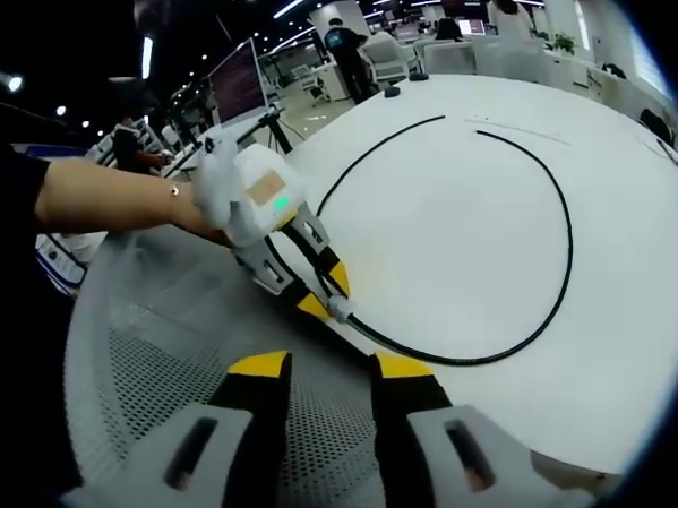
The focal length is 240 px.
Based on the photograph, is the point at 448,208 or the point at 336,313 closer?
the point at 336,313

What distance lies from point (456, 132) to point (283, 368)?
54.4 centimetres

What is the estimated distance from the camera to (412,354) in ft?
0.690

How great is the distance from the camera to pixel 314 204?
0.436 metres

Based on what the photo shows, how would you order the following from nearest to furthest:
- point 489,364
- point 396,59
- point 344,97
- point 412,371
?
point 412,371 → point 489,364 → point 396,59 → point 344,97

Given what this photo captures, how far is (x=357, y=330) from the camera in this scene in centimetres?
24.9

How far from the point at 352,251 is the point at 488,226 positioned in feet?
0.617

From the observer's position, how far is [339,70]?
10.506 feet

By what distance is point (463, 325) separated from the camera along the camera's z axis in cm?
20.8

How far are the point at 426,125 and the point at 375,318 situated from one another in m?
0.492

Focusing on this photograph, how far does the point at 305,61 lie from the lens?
172.34 inches

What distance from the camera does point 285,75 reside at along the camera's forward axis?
4.640m

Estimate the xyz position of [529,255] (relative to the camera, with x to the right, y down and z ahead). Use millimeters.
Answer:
(225, 2, 217)

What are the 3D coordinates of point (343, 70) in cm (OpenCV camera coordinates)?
(8.4, -277.5, 284.3)

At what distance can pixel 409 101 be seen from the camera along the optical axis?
65.6cm

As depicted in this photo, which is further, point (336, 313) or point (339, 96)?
point (339, 96)

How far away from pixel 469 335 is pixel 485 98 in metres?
0.721

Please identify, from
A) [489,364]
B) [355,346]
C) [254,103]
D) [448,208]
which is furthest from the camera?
[254,103]

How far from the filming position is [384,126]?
22.33 inches

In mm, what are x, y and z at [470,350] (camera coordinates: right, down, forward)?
(125, 92, 189)

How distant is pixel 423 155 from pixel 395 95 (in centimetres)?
51.9

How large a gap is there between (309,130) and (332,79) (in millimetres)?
1369

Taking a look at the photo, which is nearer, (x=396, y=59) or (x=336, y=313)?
(x=336, y=313)
